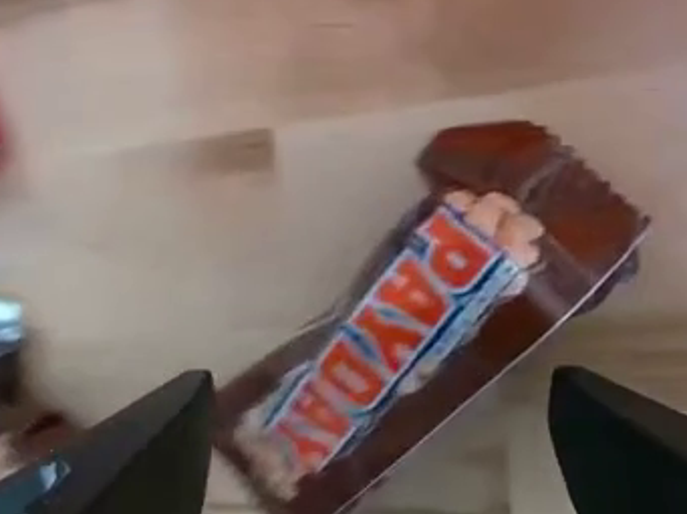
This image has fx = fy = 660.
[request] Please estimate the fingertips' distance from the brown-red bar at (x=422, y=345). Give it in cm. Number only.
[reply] 1.0
